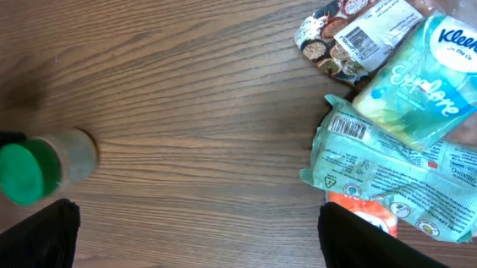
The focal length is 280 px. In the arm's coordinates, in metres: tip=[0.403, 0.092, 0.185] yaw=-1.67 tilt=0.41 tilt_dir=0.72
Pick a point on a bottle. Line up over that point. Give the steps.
Bottle: pixel (43, 163)
Going straight down, the gripper lands at: (263, 122)
Error right in the image ~ -0.198 m
Error up in the image ~ -0.039 m
Image right, in the arm's axes = (cos(yaw), sin(yaw)) = (cos(-1.67), sin(-1.67)) = (-0.099, -0.995)
Image up, in the arm's axes = (-sin(yaw), cos(yaw)) = (0.995, -0.099)
Move = error right * image right + error up * image up = -0.198 * (-0.099, -0.995) + (-0.039) * (0.995, -0.099) = (-0.019, 0.201) m
Target = tip + move = (0.403, 0.092) + (-0.019, 0.201) = (0.384, 0.293) m
Distance to move = sqrt((-0.019)**2 + 0.201**2) = 0.202 m
Lined up to begin with (within 0.02 m)? 0.202 >= 0.02, so no
